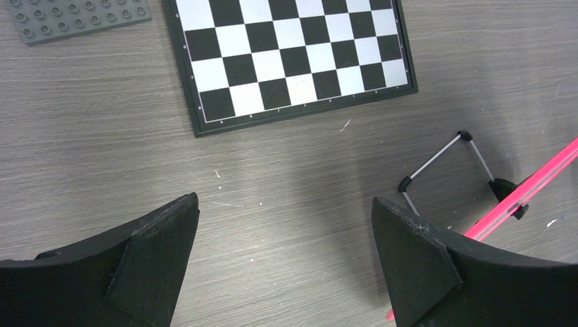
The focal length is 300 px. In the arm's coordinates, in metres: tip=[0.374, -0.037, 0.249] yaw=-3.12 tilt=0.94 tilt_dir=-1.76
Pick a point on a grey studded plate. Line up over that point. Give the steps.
Grey studded plate: pixel (78, 17)
Spot straight below the gripper: (235, 186)
Offset right in the image ≈ -0.171 m
Offset up in the image ≈ 0.184 m
Image right, in the arm's axes = (cos(yaw), sin(yaw)) = (cos(-3.12), sin(-3.12)) = (-1.000, -0.022)
Image up, in the arm's axes = (-sin(yaw), cos(yaw)) = (0.022, -1.000)
Move = offset right · image right + offset up · image up = -0.171 · (-1.000, -0.022) + 0.184 · (0.022, -1.000) = (0.175, -0.180) m
New position = tip + move = (0.374, -0.037) + (0.175, -0.180) = (0.549, -0.217) m
Distance to move = √(0.175² + (-0.180)²) = 0.251 m
Already lined up (within 0.02 m)? 0.251 ≥ 0.02, so no
